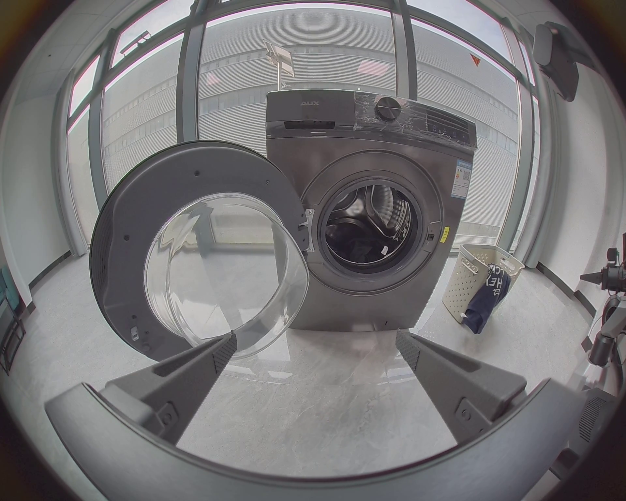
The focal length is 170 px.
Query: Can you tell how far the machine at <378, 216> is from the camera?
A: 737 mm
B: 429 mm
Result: A: 737 mm
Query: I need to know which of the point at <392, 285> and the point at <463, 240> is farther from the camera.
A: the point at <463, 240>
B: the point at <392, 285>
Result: A: the point at <463, 240>
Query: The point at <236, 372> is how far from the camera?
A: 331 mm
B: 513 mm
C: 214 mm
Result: B: 513 mm
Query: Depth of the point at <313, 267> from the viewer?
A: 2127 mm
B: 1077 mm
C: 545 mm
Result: C: 545 mm
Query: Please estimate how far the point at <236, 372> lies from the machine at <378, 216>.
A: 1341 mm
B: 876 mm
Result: B: 876 mm
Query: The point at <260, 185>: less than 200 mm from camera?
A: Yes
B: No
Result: B: No
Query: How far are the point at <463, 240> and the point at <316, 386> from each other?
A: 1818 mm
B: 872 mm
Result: A: 1818 mm
